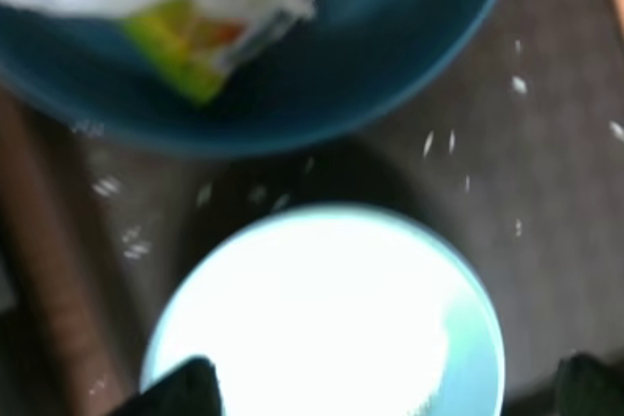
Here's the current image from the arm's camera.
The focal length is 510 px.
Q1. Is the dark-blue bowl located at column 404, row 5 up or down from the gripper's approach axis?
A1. Up

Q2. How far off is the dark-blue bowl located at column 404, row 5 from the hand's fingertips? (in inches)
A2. Around 5.8 inches

